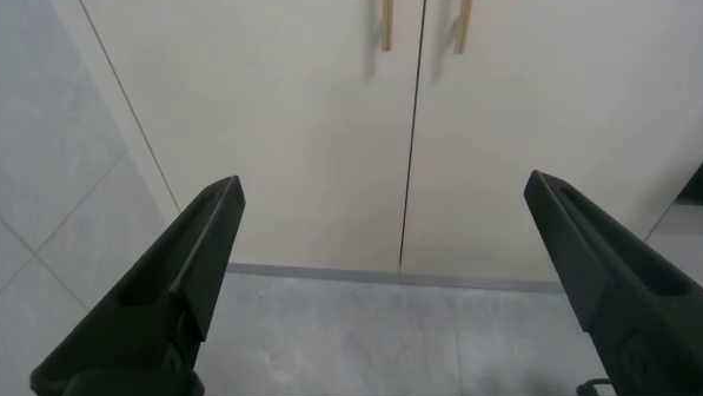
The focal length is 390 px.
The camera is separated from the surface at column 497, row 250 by twenty-six inches.
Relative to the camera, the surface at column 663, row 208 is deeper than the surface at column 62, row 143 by three inches.
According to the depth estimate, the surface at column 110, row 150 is twenty-two inches from the camera.
